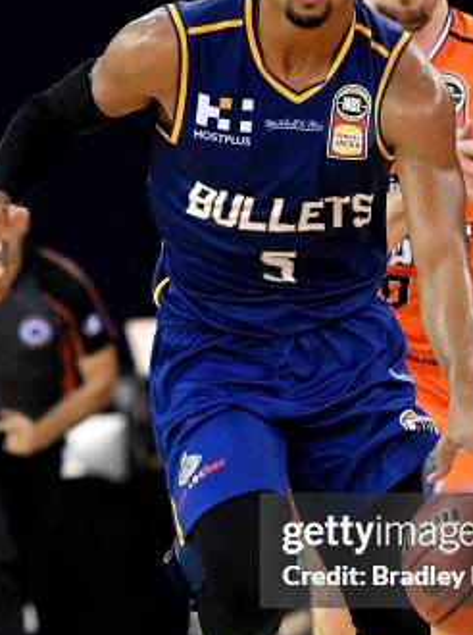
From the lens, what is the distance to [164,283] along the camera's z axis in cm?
959

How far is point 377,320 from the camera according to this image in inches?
371

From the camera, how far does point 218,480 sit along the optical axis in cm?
880

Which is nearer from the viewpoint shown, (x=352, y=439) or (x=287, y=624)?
(x=352, y=439)

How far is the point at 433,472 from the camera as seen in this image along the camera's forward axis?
28.4 ft

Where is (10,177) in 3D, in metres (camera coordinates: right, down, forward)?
(-0.43, -0.27, 9.11)

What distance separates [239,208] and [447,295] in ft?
1.63

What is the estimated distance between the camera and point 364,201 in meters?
9.08

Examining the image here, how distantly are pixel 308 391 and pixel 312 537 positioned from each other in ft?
1.01

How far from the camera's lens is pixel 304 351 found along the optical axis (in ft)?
30.1

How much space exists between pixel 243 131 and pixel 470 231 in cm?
232

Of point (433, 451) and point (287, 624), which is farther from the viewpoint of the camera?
point (287, 624)

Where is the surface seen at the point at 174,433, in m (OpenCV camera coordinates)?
(-0.12, 0.22, 9.18)

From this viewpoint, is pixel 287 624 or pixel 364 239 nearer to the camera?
pixel 364 239

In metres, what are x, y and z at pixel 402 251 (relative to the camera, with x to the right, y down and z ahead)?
(0.38, -0.15, 11.05)

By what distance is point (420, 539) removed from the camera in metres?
8.97

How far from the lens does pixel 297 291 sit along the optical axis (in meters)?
9.19

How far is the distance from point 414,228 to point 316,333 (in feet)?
1.47

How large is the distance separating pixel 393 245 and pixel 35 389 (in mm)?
7661

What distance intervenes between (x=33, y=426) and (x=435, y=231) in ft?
29.6

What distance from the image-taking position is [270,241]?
29.7 feet
